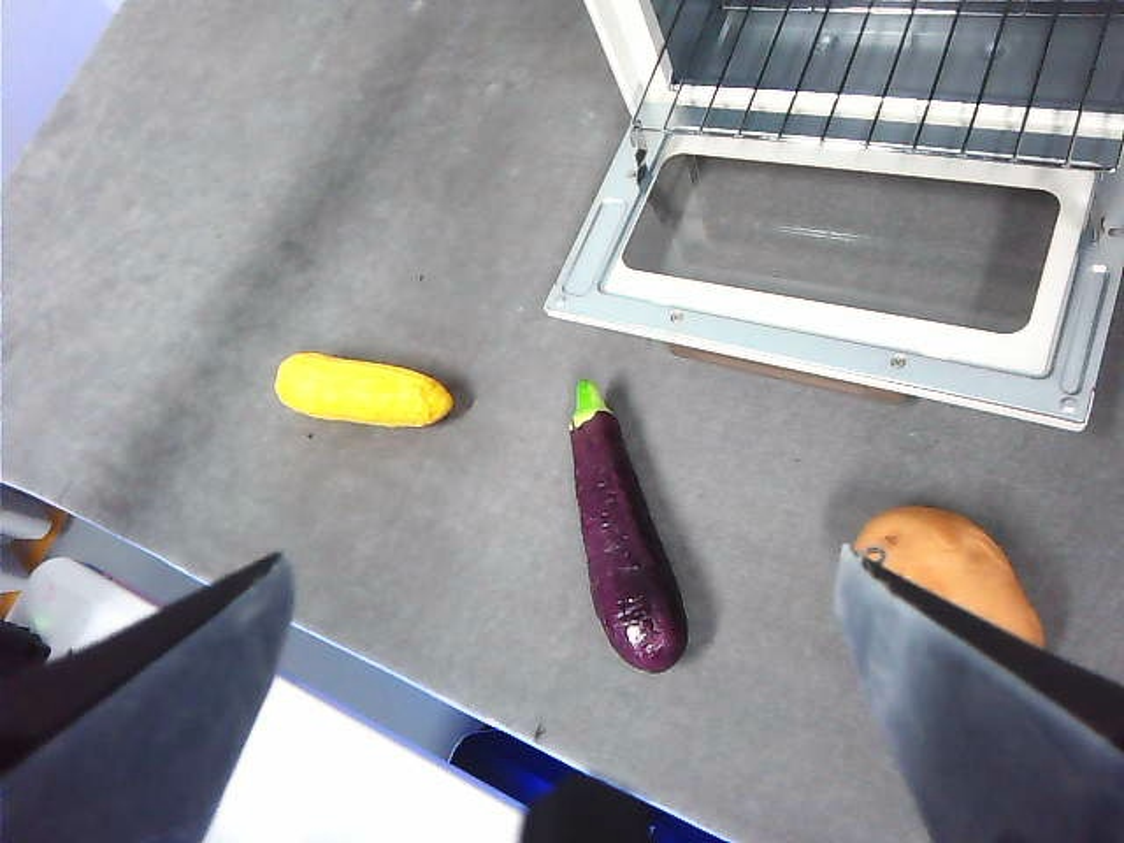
Quick check: the eggplant wider than 0.68 inches? (yes/no)
Yes.
Could you work out the distance between the eggplant located at (634,589) and the rack located at (1008,79), in inches? Digits only.
13.8
Okay, and how long is the eggplant, in inches? Digits only.
5.9
